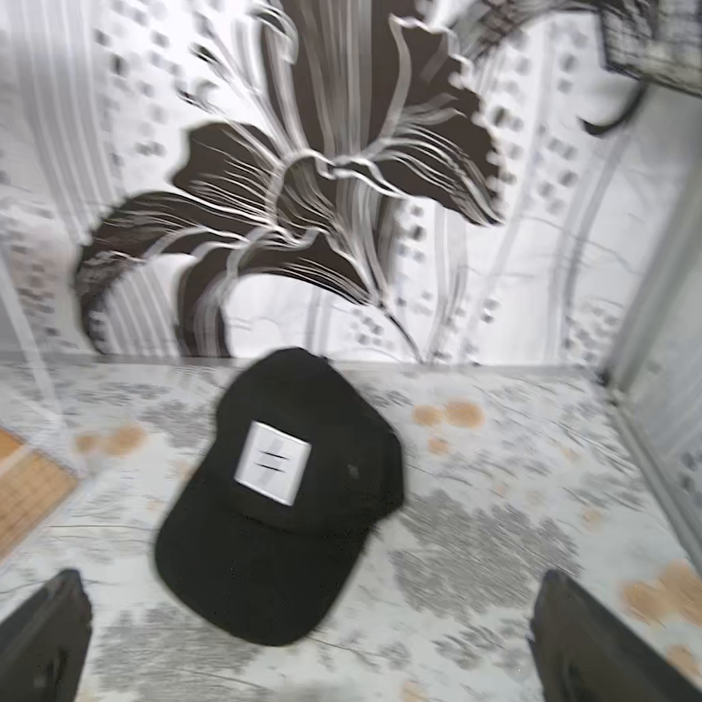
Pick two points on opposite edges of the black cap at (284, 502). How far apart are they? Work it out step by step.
Real span ≈ 14.8 cm
Edge pixels: (209, 450), (359, 554)
Apparent span = √((359 - 209)² + (554 - 450)²) = 183 px
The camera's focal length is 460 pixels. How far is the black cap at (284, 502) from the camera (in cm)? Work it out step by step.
Distance = focal length × real span / apparent span = 460 × 14.8 / 183 = 37.2 cm
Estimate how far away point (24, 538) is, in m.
0.39
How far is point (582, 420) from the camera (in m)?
0.47
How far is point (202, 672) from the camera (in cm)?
31.5
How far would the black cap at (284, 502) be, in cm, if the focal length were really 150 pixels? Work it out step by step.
Distance = focal length × real span / apparent span = 150 × 14.8 / 183 = 12.1 cm
